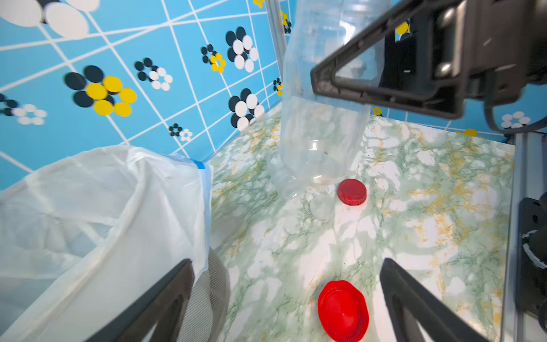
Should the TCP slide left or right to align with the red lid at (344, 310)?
Right
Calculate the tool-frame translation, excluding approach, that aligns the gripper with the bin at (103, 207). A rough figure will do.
28 cm left, 11 cm down
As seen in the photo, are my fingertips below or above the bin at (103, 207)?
Below
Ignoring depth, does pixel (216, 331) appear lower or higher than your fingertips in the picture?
Lower
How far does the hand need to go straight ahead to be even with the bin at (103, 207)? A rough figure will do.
Roughly 17 cm
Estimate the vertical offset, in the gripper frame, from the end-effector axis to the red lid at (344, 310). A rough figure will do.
25 cm down
